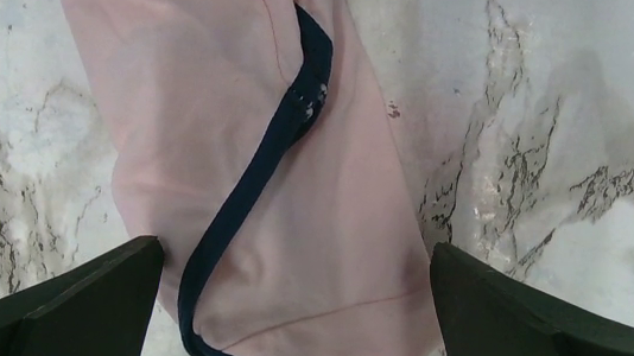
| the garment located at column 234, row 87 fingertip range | 2.2 inches. |
